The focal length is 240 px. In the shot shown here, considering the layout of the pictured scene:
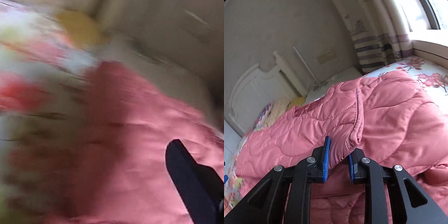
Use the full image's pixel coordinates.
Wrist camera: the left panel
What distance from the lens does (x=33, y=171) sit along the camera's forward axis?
0.696ft

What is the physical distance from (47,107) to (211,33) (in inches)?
39.67

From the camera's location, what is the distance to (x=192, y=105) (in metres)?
0.88

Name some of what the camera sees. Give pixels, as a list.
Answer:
- coat (157,173)

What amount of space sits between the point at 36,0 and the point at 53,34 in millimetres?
462

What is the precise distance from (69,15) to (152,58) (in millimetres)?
406

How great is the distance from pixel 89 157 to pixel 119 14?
96.2cm

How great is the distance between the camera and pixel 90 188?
0.579ft

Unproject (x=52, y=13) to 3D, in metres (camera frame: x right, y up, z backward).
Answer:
(-0.227, 0.382, -0.841)

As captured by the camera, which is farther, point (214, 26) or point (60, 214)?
point (214, 26)

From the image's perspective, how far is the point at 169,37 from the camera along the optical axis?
1074mm

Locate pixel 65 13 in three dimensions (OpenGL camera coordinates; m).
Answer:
(-0.192, 0.412, -0.925)

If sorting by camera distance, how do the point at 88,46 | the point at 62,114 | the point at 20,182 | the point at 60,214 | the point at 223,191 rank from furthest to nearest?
the point at 88,46, the point at 62,114, the point at 20,182, the point at 60,214, the point at 223,191

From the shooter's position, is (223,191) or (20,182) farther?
(20,182)

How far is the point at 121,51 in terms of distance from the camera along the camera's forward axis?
919mm

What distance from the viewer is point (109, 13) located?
1.01m

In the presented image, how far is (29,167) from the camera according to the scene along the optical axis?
21.3 centimetres

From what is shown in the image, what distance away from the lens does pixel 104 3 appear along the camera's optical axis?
99.7 centimetres
